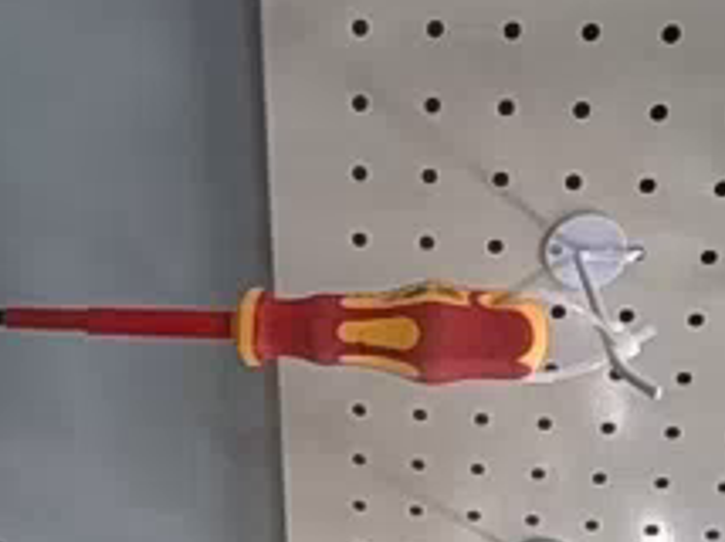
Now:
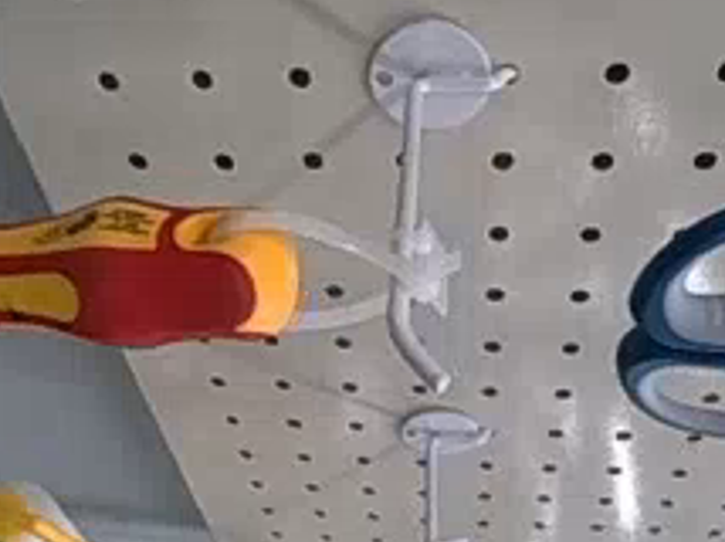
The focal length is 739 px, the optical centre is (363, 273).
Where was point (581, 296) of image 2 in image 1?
[673, 432]
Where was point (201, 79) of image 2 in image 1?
[426, 242]
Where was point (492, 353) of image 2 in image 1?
[599, 485]
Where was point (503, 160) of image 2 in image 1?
[626, 315]
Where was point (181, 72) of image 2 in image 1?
[413, 236]
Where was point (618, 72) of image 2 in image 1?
[709, 257]
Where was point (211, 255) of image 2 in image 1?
[506, 311]
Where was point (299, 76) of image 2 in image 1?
[495, 245]
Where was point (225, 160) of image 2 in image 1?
hidden
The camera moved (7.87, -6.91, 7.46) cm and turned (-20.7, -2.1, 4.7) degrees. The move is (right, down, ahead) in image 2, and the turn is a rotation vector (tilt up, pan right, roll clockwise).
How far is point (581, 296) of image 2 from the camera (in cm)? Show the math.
Match in image 1: (673, 432)
Lens distortion: small
With the camera's turn undone = (673, 432) rotated by (20.7, 2.1, -4.7) degrees = (705, 135)
Shift in y = 135 - 296 = -161 px
Pixels from centre = 135 - 273 = -138 px
Depth = (focal length × move down - pixels from centre × move ahead) / shift = (739 × (-6.91) - (-138) × 7.46) / (-161) = (-5106.49 - (-1029.48)) / (-161) = -4077.01 / (-161) = 25.3 cm
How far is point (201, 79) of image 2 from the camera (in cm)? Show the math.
Match in image 1: (426, 242)
Lens distortion: small
With the camera's turn undone = (426, 242) rotated by (20.7, 2.1, -4.7) degrees = (446, -50)
Shift in x = 446 - 201 = 245 px
Pixels from centre = 446 - 363 = 83 px
Depth = (focal length × move right - pixels from centre × move ahead) / shift = (739 × 7.87 - 83 × 7.46) / 245 = (5815.93 - 619.18) / 245 = 5196.75 / 245 = 21.2 cm
